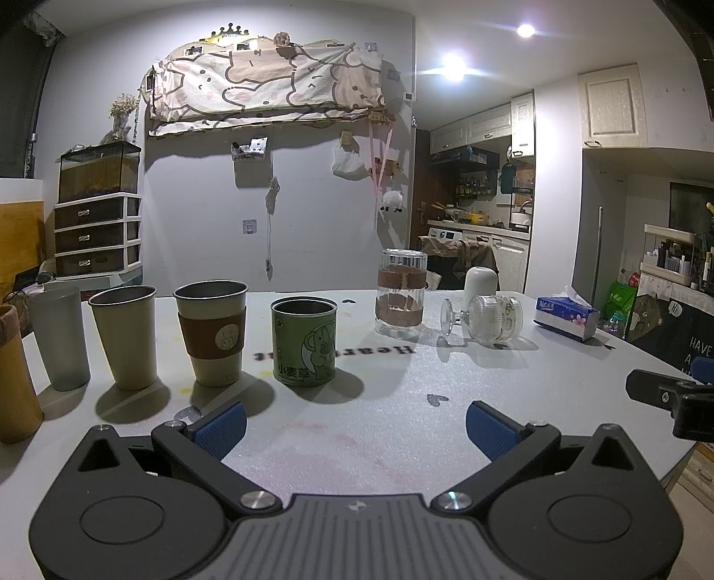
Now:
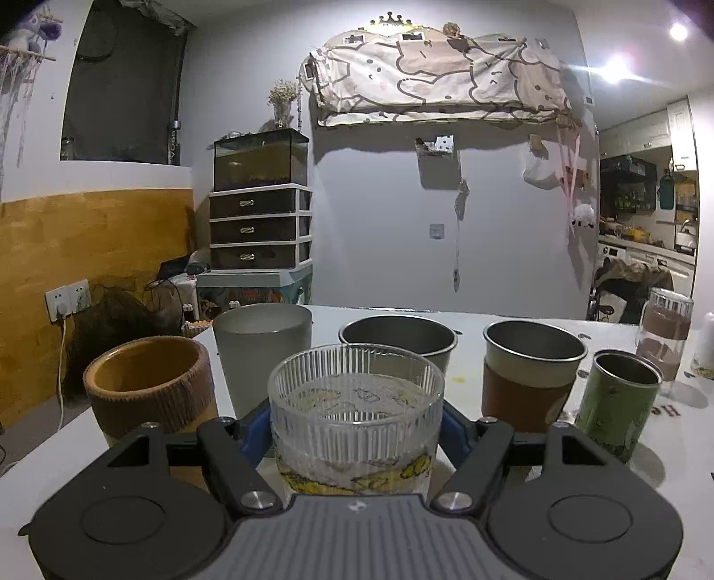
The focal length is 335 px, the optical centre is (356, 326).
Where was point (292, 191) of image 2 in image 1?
[121, 199]
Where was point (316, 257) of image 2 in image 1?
[145, 258]
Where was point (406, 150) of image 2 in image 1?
[224, 153]
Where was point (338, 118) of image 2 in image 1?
[167, 128]
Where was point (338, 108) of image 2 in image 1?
[168, 118]
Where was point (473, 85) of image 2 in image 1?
[292, 90]
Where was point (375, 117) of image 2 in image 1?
[198, 125]
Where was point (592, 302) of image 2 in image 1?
hidden
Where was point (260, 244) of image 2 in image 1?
[93, 250]
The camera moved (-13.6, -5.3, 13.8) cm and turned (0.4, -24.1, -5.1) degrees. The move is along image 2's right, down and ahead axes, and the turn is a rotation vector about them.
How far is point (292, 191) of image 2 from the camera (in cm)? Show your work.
Same point in image 1: (121, 199)
Lens distortion: too large to triangulate
Depth: about 98.2 cm
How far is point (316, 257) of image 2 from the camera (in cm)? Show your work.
Same point in image 1: (145, 258)
Lens distortion: too large to triangulate
Depth: about 124.5 cm
